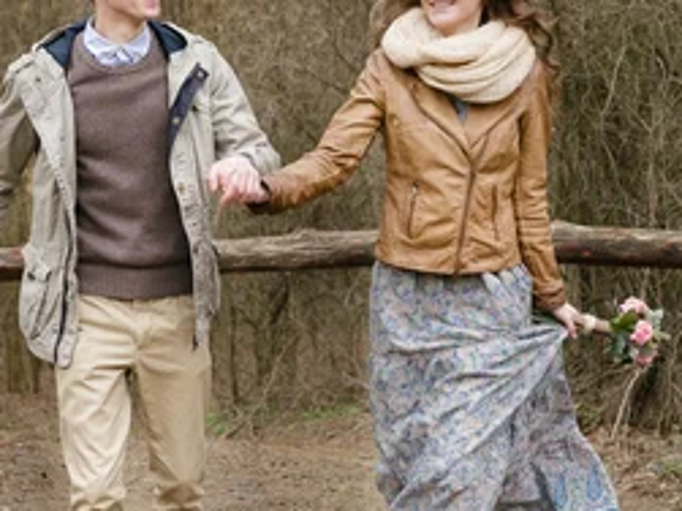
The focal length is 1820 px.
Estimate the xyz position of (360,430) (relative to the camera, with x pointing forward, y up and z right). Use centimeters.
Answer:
(1183, -114, 12)

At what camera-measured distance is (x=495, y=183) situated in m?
5.40

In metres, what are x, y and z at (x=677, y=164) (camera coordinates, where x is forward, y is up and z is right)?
(10.31, 0.51, 1.90)

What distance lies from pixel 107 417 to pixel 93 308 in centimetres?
32

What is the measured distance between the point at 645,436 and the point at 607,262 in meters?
2.64

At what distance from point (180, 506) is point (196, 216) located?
3.00 ft

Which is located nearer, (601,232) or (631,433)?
(601,232)

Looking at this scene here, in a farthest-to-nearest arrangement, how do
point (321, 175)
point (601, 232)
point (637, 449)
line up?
point (637, 449) > point (601, 232) > point (321, 175)

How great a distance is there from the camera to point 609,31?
10.3 meters

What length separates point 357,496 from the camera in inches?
364

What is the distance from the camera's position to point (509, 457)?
5549mm

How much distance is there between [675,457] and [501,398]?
13.4 ft

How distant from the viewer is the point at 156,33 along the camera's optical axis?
17.7 feet

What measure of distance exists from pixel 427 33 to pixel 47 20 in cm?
813

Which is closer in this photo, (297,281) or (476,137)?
(476,137)

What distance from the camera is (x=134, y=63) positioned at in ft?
17.4

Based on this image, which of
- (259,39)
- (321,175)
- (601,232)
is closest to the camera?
(321,175)

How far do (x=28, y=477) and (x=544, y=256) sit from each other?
494 cm

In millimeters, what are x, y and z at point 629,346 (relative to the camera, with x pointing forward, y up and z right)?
(6000, -299, 947)

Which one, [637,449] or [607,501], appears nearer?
[607,501]

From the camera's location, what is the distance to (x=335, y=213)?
495 inches

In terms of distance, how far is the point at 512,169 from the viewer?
5447mm

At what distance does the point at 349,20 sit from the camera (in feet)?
39.1
